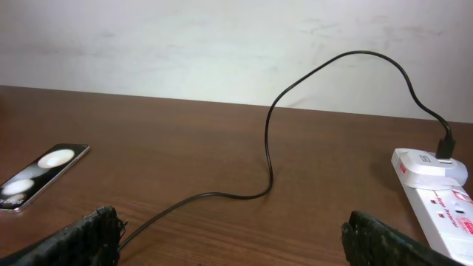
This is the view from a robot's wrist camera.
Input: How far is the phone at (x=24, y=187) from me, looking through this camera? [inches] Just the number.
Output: 14.3
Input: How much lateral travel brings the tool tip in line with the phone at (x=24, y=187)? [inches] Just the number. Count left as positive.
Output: +12.7
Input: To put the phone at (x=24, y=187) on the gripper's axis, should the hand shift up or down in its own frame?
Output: down
